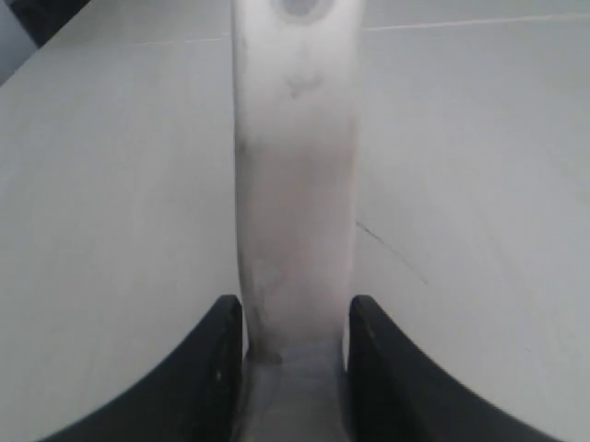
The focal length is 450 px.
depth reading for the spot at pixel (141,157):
364 mm
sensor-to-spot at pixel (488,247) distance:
270 mm
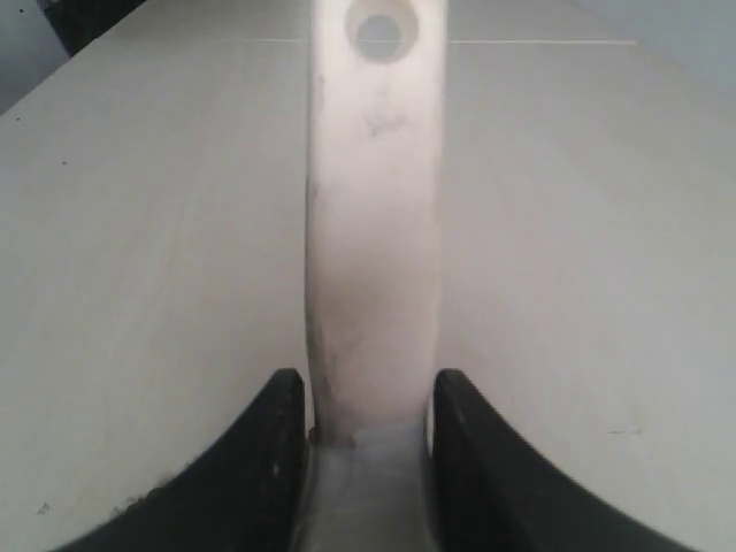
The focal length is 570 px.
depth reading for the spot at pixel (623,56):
685 mm
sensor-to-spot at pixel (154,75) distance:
607 mm
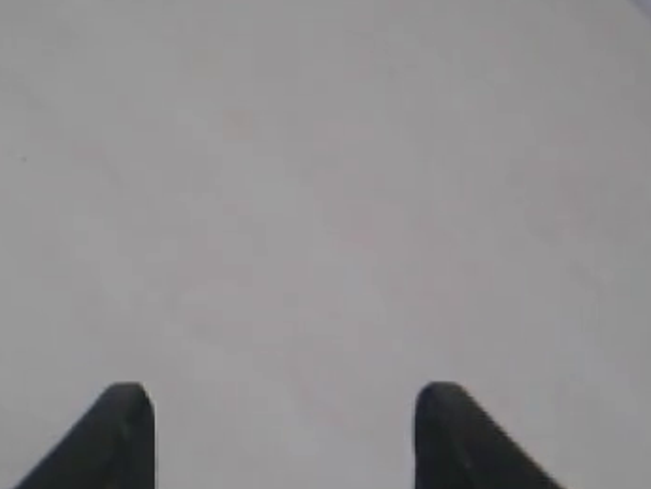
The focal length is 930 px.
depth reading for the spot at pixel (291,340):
282 mm
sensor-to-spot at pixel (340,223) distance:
296 mm
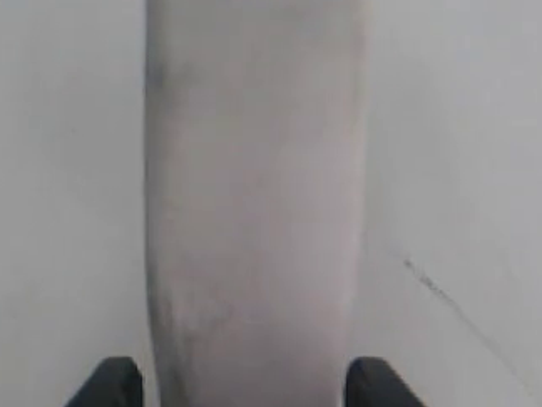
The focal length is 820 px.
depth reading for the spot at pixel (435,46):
333 mm
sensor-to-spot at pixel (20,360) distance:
227 mm
